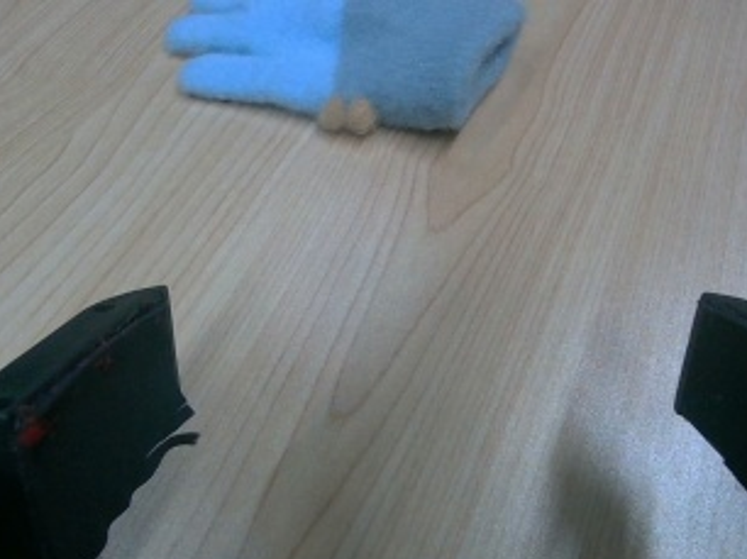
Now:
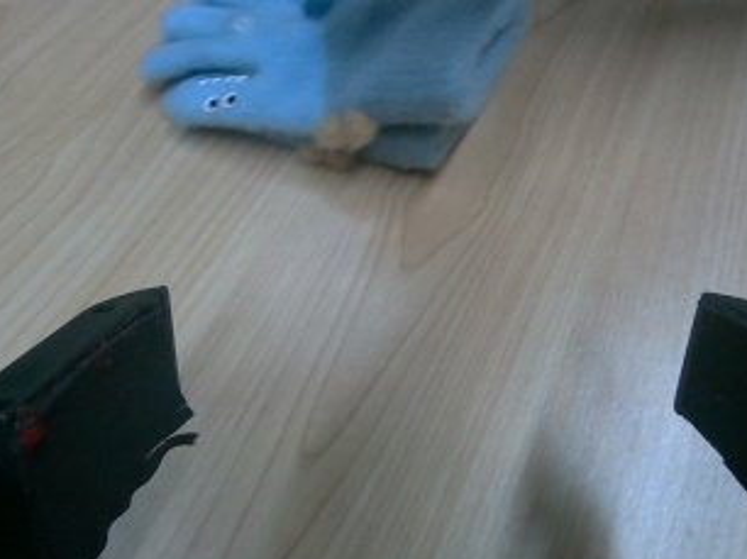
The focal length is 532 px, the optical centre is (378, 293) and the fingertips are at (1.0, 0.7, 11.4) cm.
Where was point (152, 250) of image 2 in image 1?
[174, 218]
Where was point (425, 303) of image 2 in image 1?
[454, 263]
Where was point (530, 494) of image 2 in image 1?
[559, 483]
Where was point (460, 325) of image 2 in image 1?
[490, 284]
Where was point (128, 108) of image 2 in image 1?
[146, 83]
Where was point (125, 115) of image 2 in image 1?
[144, 90]
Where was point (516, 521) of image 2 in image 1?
[545, 512]
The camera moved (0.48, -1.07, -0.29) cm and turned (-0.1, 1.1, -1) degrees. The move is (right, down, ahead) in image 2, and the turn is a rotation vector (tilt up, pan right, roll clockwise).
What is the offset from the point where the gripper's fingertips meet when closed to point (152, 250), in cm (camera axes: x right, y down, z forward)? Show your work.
Match in image 1: (174, 218)
Lens distortion: small
With the camera's turn undone = (174, 218) rotated by (0.1, -1.1, 1) degrees = (164, 213)
Shift in y = 213 − 250 = -37 px
Pixels from centre = 213 − 293 = -80 px
Depth = (focal length × move down − pixels from centre × move ahead) ÷ shift = (532 × (-1.07) − (-80) × (-0.29)) ÷ (-37) = (-569.24 − 23.2) ÷ (-37) = -592.44 ÷ (-37) = 16.0 cm
Right of the camera = (x − centre x) × depth ÷ focal length = (152 − 378) × 16.0 ÷ 532 = -6.8 cm
Down from the camera = (y − centre y) × depth ÷ focal length = (250 − 293) × 16.0 ÷ 532 = -1.3 cm
From the fingertips = (right, down, depth) − fingertips = (-6.8, -1.3, 16.0) − (1.0, 0.7, 11.4) = (-7.8, -2.0, 4.6) cm
Would the fingertips close on that exact spot? no
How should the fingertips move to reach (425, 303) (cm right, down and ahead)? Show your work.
Match in image 1: (454, 263)
Lens distortion: small
With the camera's turn undone = (454, 263) rotated by (0.1, -1.1, 1) degrees = (444, 263)
Shift in y = 263 − 303 = -40 px
Pixels from centre = 263 − 293 = -30 px
Depth = (focal length × move down − pixels from centre × move ahead) ÷ shift = (532 × (-1.07) − (-30) × (-0.29)) ÷ (-40) = (-569.24 − 8.7) ÷ (-40) = -577.94 ÷ (-40) = 14.4 cm
Right of the camera = (x − centre x) × depth ÷ focal length = (425 − 378) × 14.4 ÷ 532 = 1.3 cm
Down from the camera = (y − centre y) × depth ÷ focal length = (303 − 293) × 14.4 ÷ 532 = 0.3 cm
From the fingertips = (right, down, depth) − fingertips = (1.3, 0.3, 14.4) − (1.0, 0.7, 11.4) = (0.3, -0.4, 3.0) cm
Would the fingertips close on that exact spot? no
